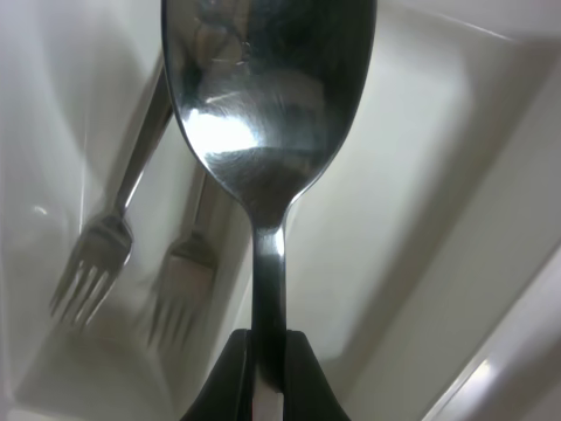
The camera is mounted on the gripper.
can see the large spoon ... Yes.
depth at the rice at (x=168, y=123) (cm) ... Not in the image.
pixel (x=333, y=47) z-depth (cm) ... 8.9
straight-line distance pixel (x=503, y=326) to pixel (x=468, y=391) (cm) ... 10.7
